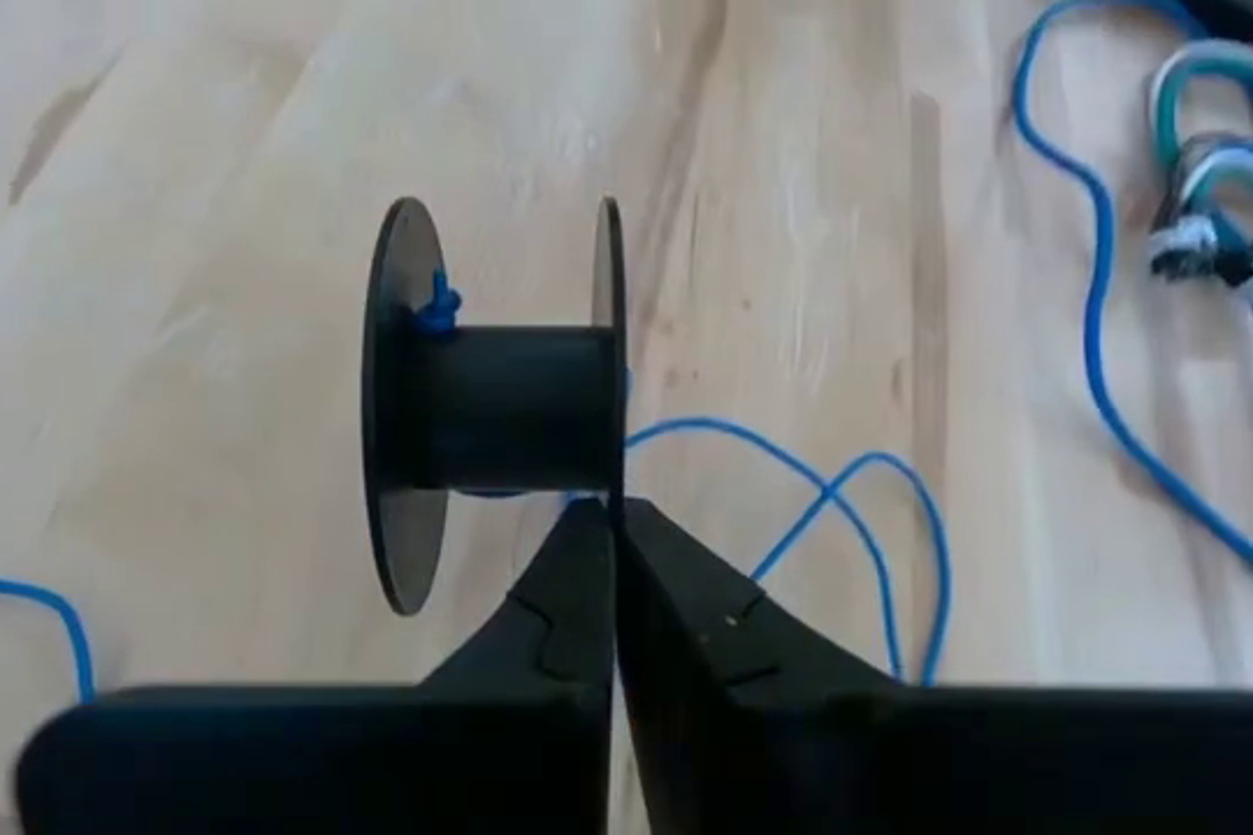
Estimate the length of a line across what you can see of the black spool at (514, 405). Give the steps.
Physical span: about 3.4 cm
Edge pixels: (363, 405), (625, 405)
Span in pixels = 625 - 363 = 262 px
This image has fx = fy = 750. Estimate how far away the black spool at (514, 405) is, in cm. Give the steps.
Depth = focal length * physical span / span in pixels = 750 * 3.4 / 262 = 9.7 cm
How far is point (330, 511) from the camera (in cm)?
17.9
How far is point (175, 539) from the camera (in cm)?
16.6
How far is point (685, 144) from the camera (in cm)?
26.4
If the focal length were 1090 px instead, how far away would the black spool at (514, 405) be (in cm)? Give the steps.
Depth = focal length * physical span / span in pixels = 1090 * 3.4 / 262 = 14.1 cm
